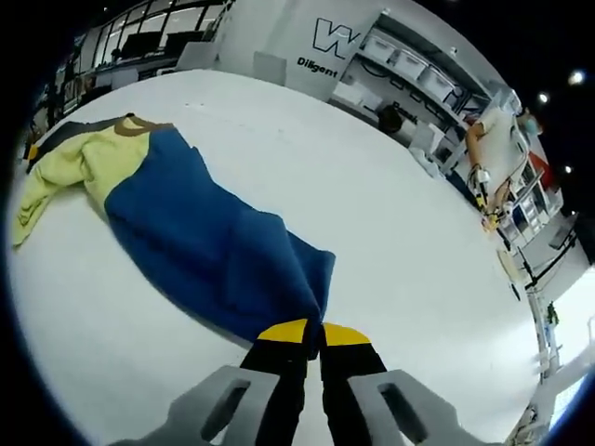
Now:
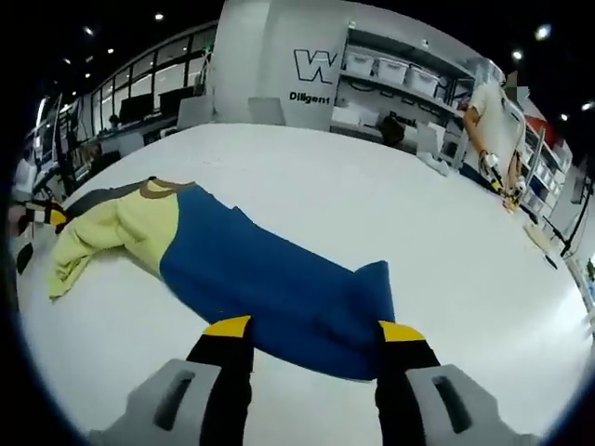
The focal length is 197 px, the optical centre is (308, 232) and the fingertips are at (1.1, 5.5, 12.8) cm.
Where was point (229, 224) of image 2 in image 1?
[187, 170]
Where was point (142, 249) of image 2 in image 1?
[96, 188]
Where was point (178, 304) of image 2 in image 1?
[117, 249]
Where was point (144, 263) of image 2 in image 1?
[95, 204]
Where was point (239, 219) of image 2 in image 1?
[198, 167]
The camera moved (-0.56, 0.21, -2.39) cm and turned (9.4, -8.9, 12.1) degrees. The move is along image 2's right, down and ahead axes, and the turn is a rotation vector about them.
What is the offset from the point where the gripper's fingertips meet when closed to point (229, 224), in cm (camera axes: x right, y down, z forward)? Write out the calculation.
Match in image 1: (187, 170)
Lens distortion: too large to triangulate
Estimated depth ~ 22.4 cm
Right of the camera ~ -9.6 cm
Down from the camera ~ -1.0 cm
Offset = (right, down, depth) - fingertips = (-9.6, -1.0, 22.4) - (1.1, 5.5, 12.8) = (-10.7, -6.5, 9.6) cm
Between the fingers? no
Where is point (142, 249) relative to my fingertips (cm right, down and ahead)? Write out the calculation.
Match in image 1: (96, 188)
Lens distortion: too large to triangulate
Estimated depth ~ 15.0 cm
Right of the camera ~ -17.2 cm
Down from the camera ~ 1.7 cm
Offset = (right, down, depth) - fingertips = (-17.2, 1.7, 15.0) - (1.1, 5.5, 12.8) = (-18.3, -3.8, 2.2) cm
Between the fingers? no
